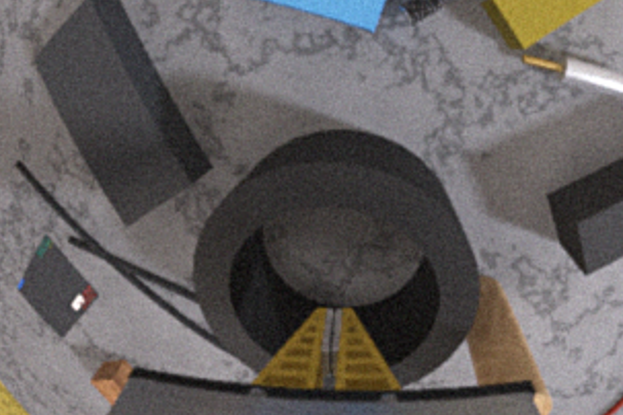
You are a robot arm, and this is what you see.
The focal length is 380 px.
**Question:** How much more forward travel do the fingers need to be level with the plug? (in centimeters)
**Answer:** 2.5 centimeters.

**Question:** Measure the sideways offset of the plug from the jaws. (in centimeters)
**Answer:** Right by 10.0 centimeters.

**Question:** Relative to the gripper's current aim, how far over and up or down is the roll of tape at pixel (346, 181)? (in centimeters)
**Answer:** Right by 0.6 centimeters / up by 5.7 centimeters.

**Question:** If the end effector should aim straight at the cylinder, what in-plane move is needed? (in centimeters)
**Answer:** Right by 6.5 centimeters / down by 0.8 centimeters.

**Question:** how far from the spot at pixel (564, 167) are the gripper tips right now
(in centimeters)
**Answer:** 12.0 centimeters.

